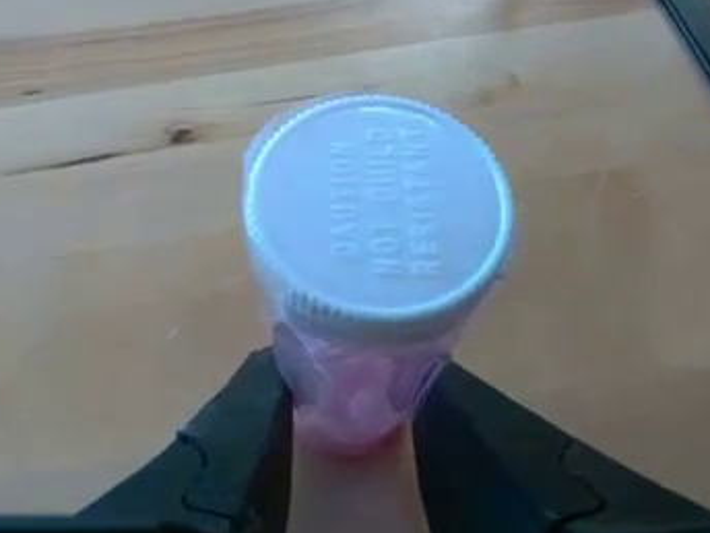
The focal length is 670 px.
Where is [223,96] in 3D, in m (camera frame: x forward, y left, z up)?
(0.160, 0.032, 0.041)

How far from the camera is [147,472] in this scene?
0.07m

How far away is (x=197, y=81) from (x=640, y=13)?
0.11 meters

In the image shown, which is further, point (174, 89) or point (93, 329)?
point (174, 89)

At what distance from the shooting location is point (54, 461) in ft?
0.39

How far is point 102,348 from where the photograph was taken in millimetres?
129

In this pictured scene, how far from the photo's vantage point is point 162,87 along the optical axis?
0.528 feet

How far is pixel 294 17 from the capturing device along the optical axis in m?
0.17

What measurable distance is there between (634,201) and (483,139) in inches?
1.34

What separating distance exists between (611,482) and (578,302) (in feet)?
0.23

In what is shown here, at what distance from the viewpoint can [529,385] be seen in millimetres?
126

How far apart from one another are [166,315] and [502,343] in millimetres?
66

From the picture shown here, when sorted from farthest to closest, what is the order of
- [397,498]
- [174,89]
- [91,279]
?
1. [174,89]
2. [91,279]
3. [397,498]

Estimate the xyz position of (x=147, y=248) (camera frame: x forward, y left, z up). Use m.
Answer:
(0.140, 0.045, 0.004)

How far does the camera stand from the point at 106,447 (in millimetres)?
120

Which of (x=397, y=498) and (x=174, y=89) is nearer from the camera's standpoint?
(x=397, y=498)

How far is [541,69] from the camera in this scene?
0.16 meters
